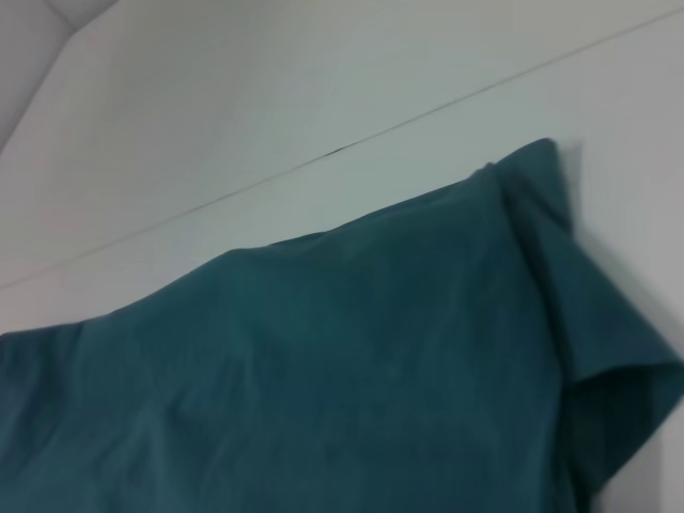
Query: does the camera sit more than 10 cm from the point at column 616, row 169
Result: Yes.
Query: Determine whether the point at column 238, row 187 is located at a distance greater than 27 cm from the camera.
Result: Yes.
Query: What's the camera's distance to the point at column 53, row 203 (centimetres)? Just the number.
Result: 75.0
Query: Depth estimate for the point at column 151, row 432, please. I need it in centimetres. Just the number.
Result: 38.5
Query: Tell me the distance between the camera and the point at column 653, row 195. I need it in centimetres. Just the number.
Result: 28.2
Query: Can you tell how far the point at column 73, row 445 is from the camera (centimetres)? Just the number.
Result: 43.5
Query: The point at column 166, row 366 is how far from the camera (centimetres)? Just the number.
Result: 40.9
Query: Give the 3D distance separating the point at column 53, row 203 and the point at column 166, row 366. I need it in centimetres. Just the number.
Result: 42.7
